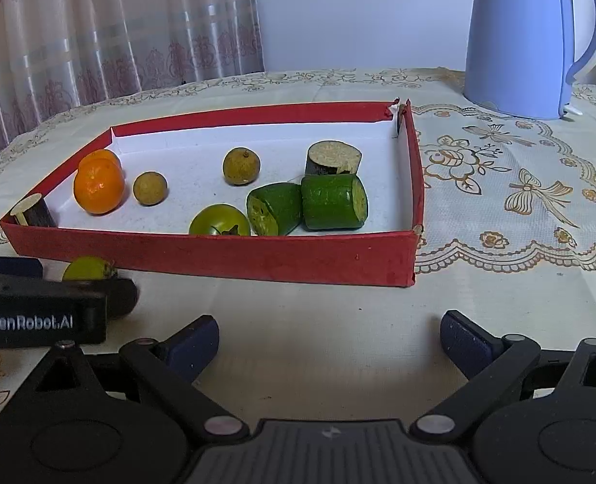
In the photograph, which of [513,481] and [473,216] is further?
[473,216]

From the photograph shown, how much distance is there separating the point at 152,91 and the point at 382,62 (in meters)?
0.728

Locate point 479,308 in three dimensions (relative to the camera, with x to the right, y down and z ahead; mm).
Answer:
(87, 33, 156)

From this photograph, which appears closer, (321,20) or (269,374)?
(269,374)

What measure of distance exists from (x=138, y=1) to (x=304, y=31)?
1.883ft

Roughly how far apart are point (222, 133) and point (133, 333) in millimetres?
227

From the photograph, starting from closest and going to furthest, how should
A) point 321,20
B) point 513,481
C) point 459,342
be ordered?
point 513,481 < point 459,342 < point 321,20

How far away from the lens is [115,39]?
840mm

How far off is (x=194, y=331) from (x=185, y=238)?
7.2 cm

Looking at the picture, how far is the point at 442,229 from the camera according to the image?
20.7 centimetres

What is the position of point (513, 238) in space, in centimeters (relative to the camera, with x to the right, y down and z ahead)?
(13.0, -0.2, 19.2)

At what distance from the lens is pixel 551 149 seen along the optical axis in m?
0.282

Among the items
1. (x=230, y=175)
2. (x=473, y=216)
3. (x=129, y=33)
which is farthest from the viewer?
(x=129, y=33)

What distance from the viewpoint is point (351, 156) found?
0.747 feet

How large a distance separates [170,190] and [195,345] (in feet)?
0.650

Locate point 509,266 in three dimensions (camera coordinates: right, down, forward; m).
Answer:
(0.116, 0.014, 0.174)

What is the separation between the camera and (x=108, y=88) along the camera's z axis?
3.046 feet

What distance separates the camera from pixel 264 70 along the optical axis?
1.288m

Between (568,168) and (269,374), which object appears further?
(568,168)

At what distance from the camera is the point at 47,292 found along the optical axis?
4.13 inches

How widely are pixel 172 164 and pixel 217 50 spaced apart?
1051mm

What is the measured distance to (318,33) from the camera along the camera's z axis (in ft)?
3.537

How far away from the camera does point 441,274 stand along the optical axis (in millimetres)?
178
